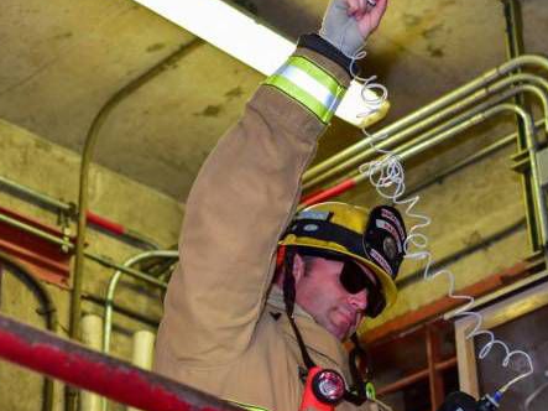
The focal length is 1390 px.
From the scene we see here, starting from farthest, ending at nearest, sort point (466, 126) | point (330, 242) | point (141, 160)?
point (141, 160) → point (466, 126) → point (330, 242)

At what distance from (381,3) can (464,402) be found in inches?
42.4

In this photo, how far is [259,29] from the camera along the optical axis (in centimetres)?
584

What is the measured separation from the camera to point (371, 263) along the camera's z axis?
393 centimetres

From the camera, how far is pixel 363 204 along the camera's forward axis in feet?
23.6

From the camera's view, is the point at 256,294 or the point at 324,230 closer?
the point at 256,294

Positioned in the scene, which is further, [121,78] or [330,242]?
[121,78]

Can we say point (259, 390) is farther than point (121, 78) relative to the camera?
No

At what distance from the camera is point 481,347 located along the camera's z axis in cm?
505

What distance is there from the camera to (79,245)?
6.52m

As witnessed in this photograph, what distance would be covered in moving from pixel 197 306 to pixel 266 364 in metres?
0.28

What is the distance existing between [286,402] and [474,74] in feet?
11.5

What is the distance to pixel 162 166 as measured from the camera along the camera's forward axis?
23.8ft

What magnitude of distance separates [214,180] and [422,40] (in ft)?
10.9

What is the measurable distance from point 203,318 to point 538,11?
3432mm

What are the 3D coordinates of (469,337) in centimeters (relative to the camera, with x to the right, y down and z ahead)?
(71, 48, 506)

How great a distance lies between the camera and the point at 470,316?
5078mm

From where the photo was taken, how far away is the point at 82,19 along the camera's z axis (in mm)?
6203

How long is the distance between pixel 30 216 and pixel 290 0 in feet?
5.11

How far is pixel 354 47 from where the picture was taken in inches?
140

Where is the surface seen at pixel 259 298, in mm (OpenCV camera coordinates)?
(-35, 222, 3337)

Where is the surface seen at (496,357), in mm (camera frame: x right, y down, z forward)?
(803, 549, 4999)

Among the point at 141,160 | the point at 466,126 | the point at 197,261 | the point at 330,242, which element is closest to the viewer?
the point at 197,261
